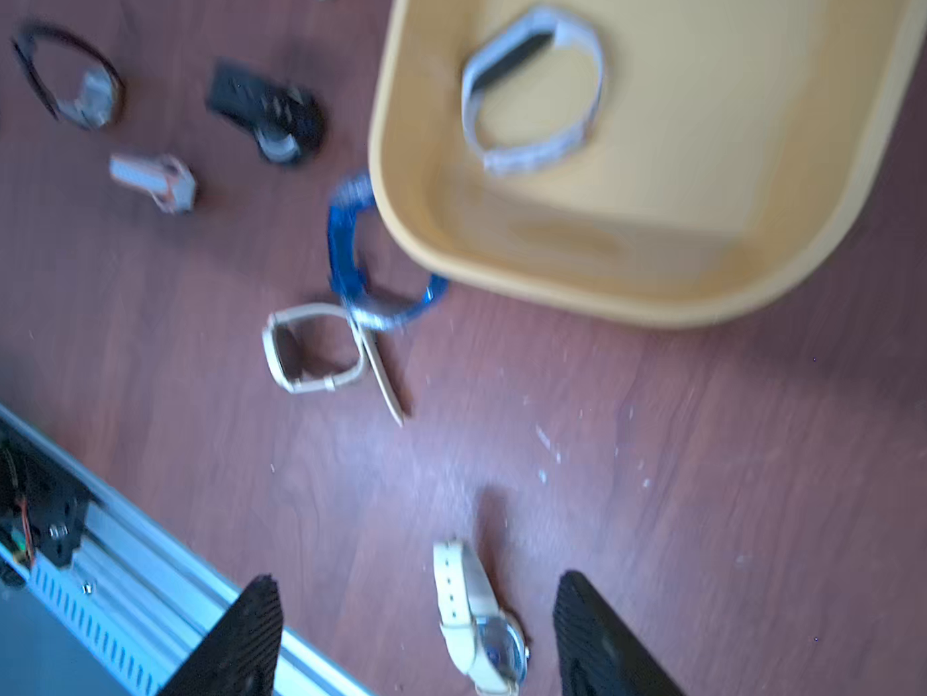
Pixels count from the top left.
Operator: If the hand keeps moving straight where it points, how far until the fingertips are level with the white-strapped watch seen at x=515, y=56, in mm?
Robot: 188mm ahead.
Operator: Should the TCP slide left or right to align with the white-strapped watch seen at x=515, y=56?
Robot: Right, judging by the image.
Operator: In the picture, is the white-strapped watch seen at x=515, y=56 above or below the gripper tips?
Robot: The white-strapped watch seen at x=515, y=56 appears above the gripper tips in the picture.
